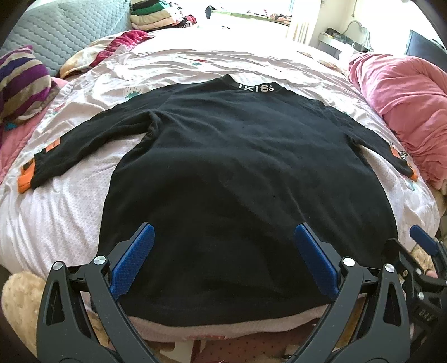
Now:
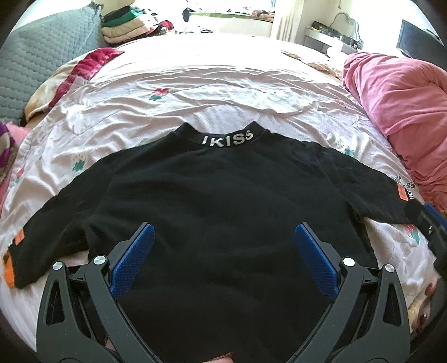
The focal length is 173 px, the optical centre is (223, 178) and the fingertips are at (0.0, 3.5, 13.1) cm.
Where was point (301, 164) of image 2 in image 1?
[308, 109]
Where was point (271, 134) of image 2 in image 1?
[287, 90]
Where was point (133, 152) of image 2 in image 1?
[188, 85]
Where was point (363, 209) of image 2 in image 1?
[358, 139]
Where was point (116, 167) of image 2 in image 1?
[173, 91]
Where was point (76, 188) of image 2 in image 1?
[133, 103]
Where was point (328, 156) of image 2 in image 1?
[329, 109]
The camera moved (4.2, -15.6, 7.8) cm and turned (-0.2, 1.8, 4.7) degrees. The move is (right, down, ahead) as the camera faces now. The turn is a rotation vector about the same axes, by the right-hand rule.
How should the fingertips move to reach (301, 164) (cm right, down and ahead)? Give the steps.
In image 1: (308, 109)
Lens distortion: too large to triangulate
Estimated depth ≈ 27.5 cm
Right of the camera ≈ 13.5 cm
Down from the camera ≈ -2.3 cm
From the fingertips = (right, down, depth) - fingertips = (13.5, -2.3, 27.5) - (0.0, 3.5, 13.1) = (13.5, -5.8, 14.4) cm
Between the fingers? no
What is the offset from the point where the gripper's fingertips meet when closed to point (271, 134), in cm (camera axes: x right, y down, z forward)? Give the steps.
In image 1: (287, 90)
Lens distortion: too large to triangulate
Estimated depth ≈ 30.4 cm
Right of the camera ≈ 9.0 cm
Down from the camera ≈ -8.1 cm
From the fingertips = (right, down, depth) - fingertips = (9.0, -8.1, 30.4) - (0.0, 3.5, 13.1) = (9.0, -11.6, 17.3) cm
Between the fingers? no
